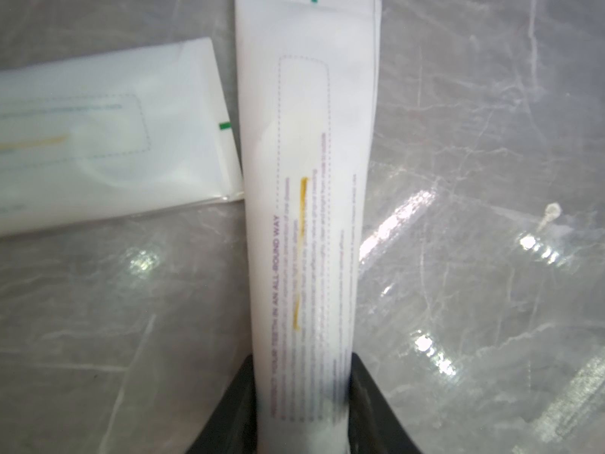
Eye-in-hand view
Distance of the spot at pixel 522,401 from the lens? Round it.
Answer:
~12 cm
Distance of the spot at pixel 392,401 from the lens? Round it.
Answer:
~11 cm
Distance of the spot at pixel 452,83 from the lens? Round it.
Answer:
~10 cm
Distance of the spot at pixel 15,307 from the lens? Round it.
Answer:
~8 cm
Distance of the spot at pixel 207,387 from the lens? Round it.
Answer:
~9 cm
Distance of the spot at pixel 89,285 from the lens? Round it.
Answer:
~9 cm
